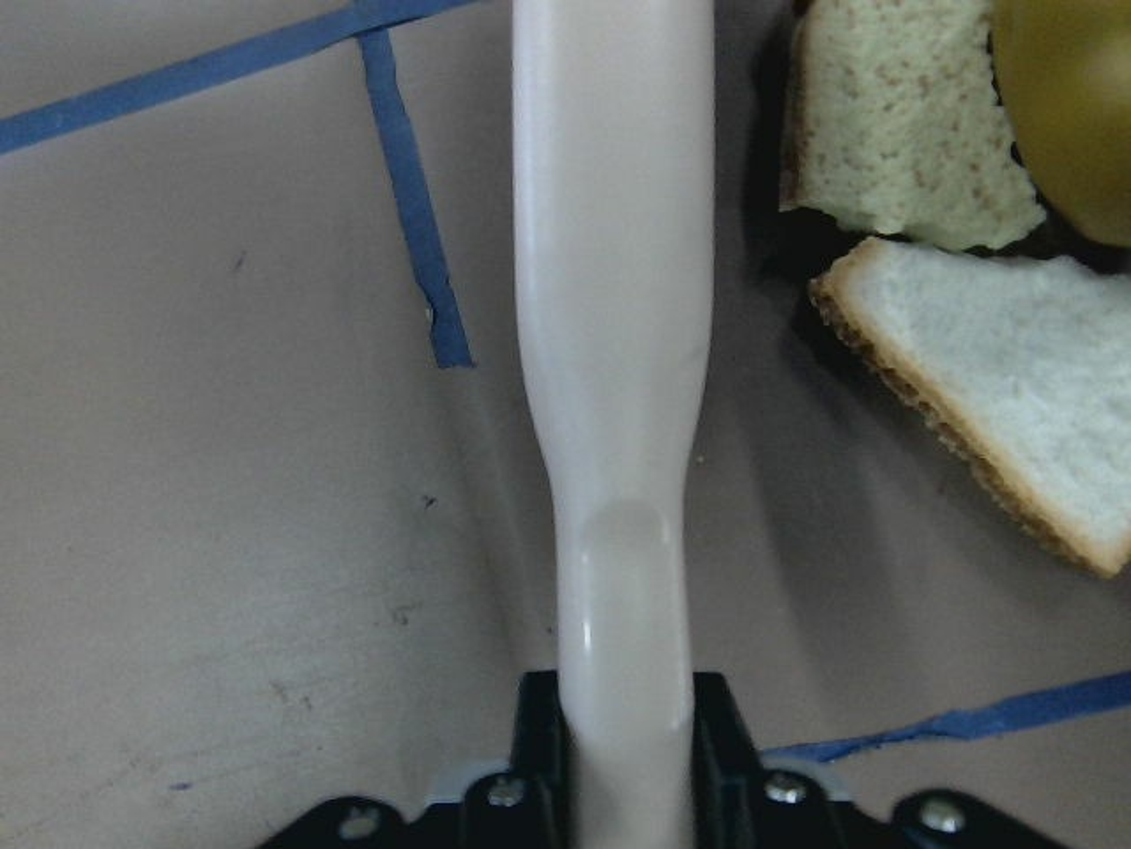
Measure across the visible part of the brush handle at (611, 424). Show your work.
Actual span ≈ 2.8 cm
Edges: (536, 424), (693, 424)
Apparent span = 693 − 536 = 157 px
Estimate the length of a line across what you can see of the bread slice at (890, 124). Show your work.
Actual span ≈ 5.4 cm
Edges: (787, 124), (1008, 124)
Apparent span = 1008 − 787 = 221 px
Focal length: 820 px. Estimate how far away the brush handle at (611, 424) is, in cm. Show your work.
Depth = focal length × actual span ÷ apparent span = 820 × 2.8 ÷ 157 = 14.6 cm
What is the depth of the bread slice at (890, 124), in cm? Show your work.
Depth = focal length × actual span ÷ apparent span = 820 × 5.4 ÷ 221 = 20.0 cm
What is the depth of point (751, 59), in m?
0.232
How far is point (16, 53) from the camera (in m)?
0.252
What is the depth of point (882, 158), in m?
0.209
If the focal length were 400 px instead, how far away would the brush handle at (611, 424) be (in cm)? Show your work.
Depth = focal length × actual span ÷ apparent span = 400 × 2.8 ÷ 157 = 7.1 cm
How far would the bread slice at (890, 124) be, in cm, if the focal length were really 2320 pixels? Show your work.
Depth = focal length × actual span ÷ apparent span = 2320 × 5.4 ÷ 221 = 56.7 cm
